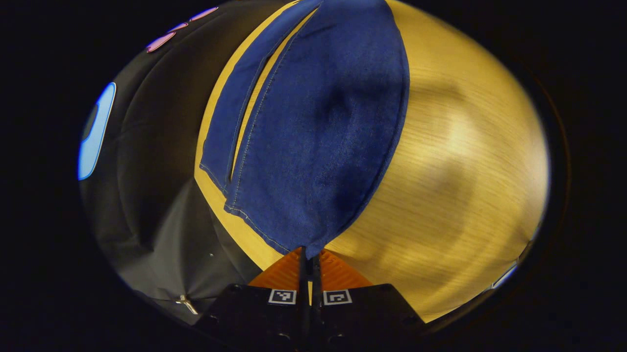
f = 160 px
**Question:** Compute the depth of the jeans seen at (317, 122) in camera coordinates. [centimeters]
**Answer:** 12.6 cm.

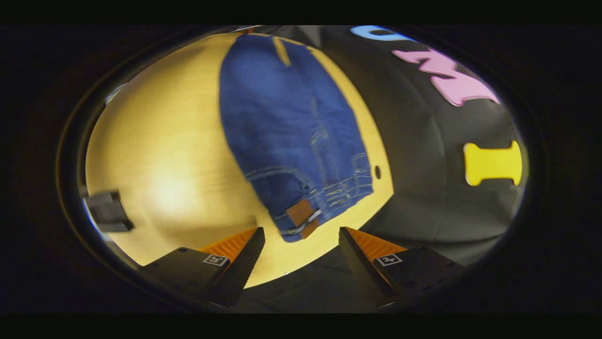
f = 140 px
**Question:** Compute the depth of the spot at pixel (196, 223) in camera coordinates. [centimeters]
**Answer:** 13.1 cm.

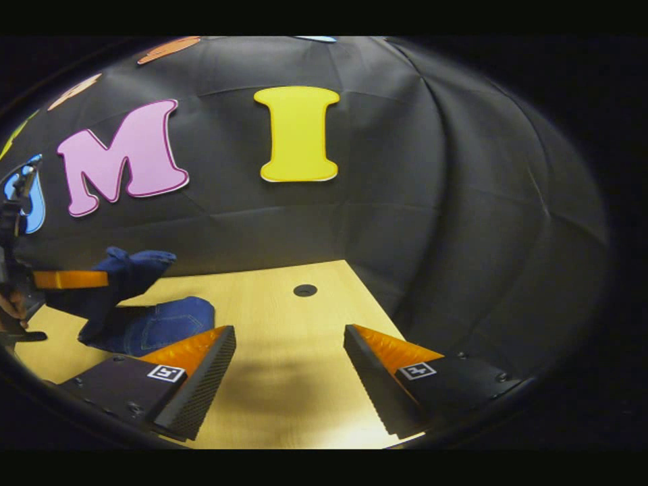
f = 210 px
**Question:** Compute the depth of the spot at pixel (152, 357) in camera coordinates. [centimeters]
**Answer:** 5.8 cm.

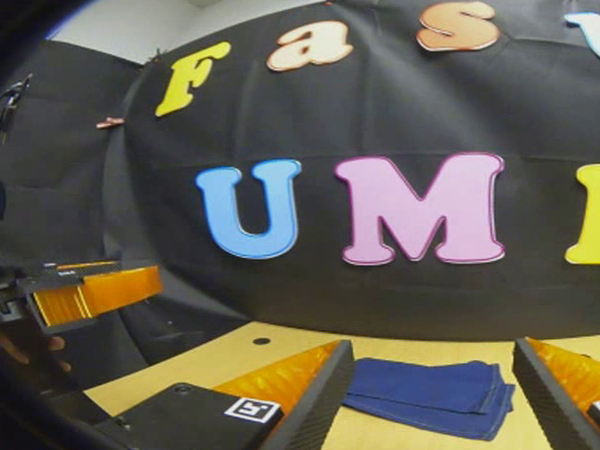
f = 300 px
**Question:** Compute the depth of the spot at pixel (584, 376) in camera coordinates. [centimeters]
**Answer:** 5.5 cm.

